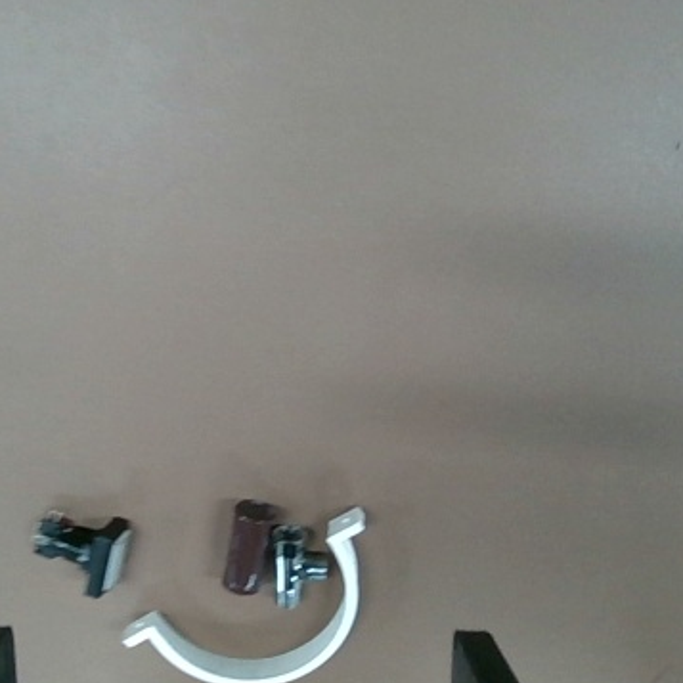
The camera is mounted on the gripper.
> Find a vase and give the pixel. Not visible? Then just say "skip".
skip
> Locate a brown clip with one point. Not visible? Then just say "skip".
skip
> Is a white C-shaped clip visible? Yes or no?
yes
